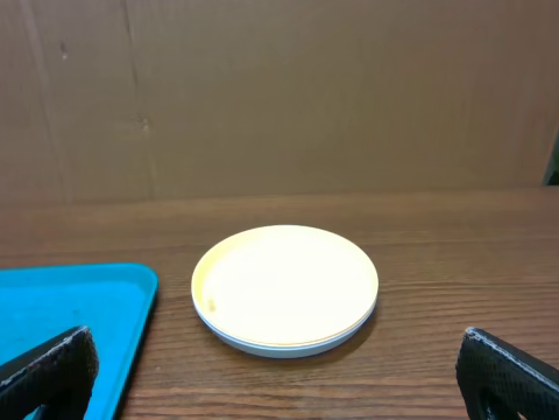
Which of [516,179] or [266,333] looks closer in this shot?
[266,333]

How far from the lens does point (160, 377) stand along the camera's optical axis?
1.025 ft

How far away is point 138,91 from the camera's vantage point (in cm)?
56.8

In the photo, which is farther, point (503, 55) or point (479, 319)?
point (503, 55)

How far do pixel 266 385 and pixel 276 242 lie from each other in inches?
7.43

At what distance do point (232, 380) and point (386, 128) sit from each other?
17.70 inches

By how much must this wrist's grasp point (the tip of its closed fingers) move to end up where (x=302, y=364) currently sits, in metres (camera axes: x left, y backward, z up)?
(-0.021, -0.228, -0.097)

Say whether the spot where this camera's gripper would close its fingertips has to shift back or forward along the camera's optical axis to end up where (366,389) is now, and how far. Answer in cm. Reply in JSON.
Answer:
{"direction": "forward", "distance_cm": 20.4}

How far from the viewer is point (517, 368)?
7.3 centimetres

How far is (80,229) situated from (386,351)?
45.0 cm

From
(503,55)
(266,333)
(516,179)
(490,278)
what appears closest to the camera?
(266,333)

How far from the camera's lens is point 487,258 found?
0.458 m

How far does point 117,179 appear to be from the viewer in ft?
2.036

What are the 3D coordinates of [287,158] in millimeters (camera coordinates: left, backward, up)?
(-12, -616, 84)

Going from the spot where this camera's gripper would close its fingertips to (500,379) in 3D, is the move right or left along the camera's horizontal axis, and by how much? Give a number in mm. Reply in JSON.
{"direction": "right", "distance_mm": 47}

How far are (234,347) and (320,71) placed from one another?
41.5cm

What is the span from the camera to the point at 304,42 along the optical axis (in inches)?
21.64

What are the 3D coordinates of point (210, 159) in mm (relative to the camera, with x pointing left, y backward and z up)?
(113, -613, 82)

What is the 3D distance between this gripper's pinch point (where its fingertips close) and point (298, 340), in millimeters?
259

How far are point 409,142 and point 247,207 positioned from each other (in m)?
0.281

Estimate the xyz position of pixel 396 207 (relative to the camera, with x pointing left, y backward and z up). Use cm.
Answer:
(-18.3, -59.3, 0.5)

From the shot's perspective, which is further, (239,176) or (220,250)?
(239,176)

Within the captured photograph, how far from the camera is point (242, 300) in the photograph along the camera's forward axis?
389mm

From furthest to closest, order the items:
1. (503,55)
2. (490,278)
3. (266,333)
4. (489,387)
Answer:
(503,55) > (490,278) > (266,333) > (489,387)

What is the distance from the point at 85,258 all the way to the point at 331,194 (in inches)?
15.07

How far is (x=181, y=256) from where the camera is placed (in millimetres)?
476

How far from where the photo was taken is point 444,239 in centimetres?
49.9
